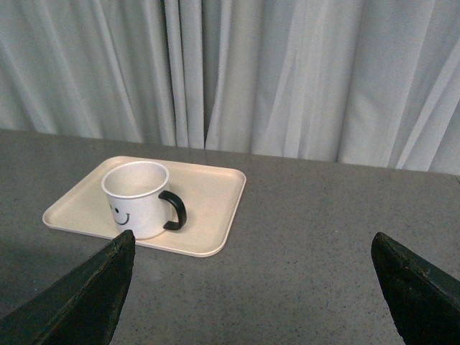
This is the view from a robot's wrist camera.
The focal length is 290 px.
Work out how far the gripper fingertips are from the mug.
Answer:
Close to 38.7 cm.
